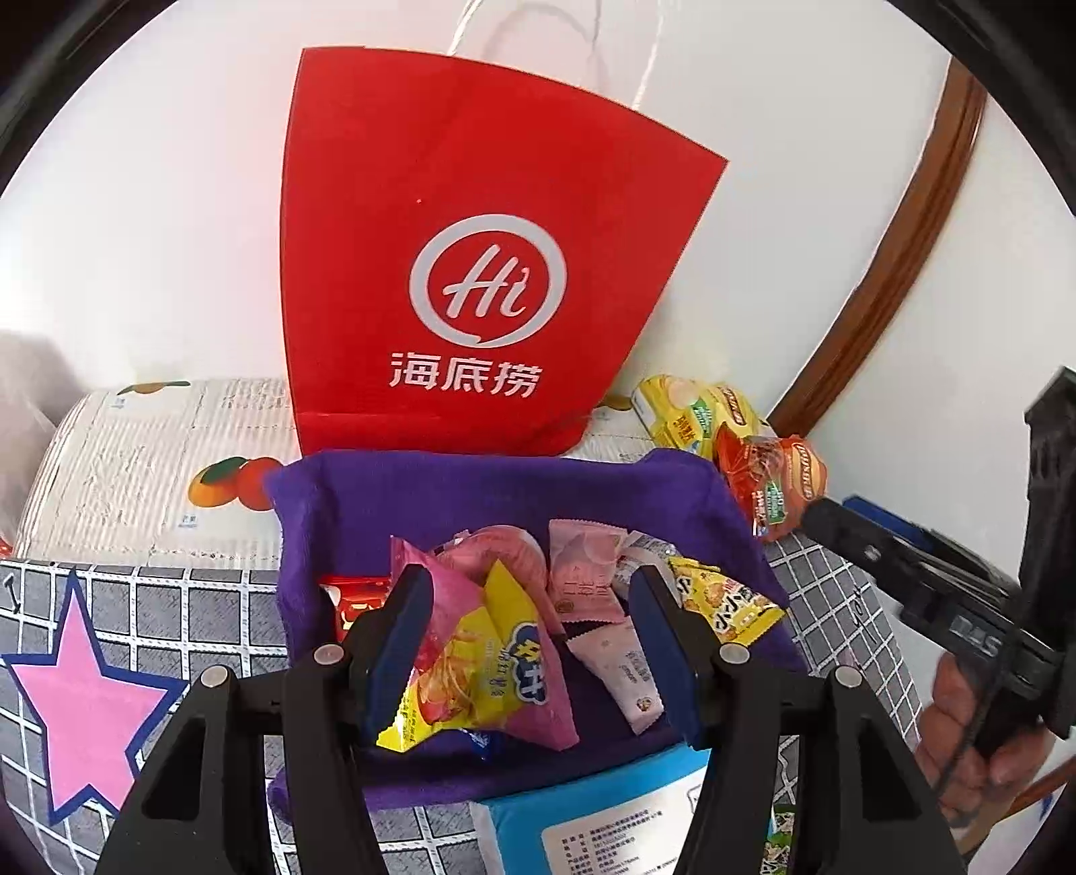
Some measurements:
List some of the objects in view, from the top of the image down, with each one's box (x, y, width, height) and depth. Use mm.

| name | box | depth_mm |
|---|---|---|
| red paper bag | [281, 48, 445, 406] | 186 |
| yellow bread package | [631, 375, 134, 85] | 385 |
| orange bread package | [715, 425, 112, 117] | 352 |
| purple cloth | [267, 450, 538, 360] | 237 |
| pink snack packet | [549, 520, 78, 103] | 265 |
| pink snack packet | [435, 525, 129, 110] | 208 |
| pink snack packet | [391, 537, 188, 213] | 166 |
| pink yellow snack bag | [377, 538, 201, 215] | 150 |
| yellow snack packet | [668, 557, 117, 88] | 246 |
| red snack packet | [319, 575, 72, 68] | 201 |
| pink snack packet | [567, 618, 97, 117] | 229 |

